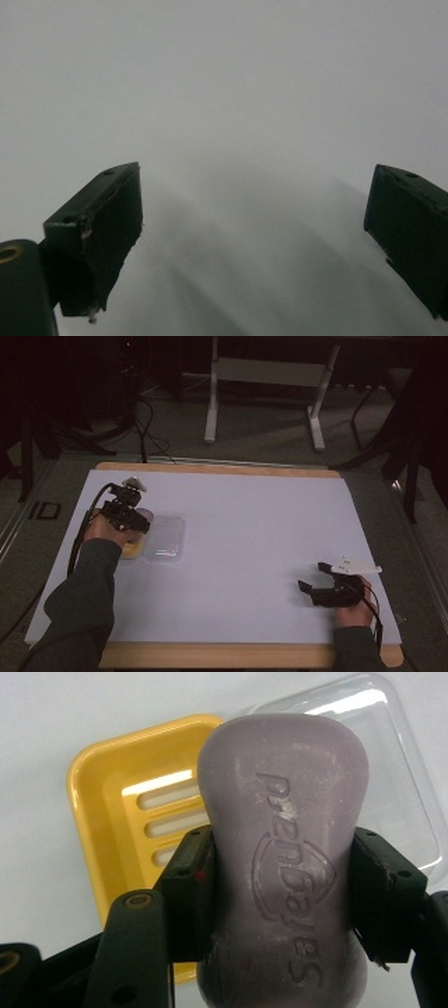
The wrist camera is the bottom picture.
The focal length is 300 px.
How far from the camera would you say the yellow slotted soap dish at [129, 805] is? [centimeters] 18
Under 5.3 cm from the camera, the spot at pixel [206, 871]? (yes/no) no
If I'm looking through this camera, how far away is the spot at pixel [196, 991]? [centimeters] 19
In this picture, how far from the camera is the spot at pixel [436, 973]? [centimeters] 6
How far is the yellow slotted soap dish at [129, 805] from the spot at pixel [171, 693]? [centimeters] 8
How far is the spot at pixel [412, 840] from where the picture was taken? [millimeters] 175
